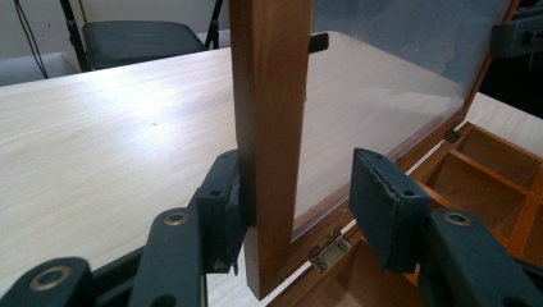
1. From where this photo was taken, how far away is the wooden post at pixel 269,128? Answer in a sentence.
Looking through the camera, the wooden post at pixel 269,128 is about 72mm away.
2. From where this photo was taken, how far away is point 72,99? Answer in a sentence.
Looking through the camera, point 72,99 is about 281mm away.
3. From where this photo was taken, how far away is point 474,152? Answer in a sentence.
Looking through the camera, point 474,152 is about 258mm away.
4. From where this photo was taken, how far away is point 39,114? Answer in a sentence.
Looking through the camera, point 39,114 is about 256mm away.
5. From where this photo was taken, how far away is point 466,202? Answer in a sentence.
Looking through the camera, point 466,202 is about 218mm away.
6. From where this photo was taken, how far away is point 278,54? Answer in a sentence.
Looking through the camera, point 278,54 is about 63mm away.
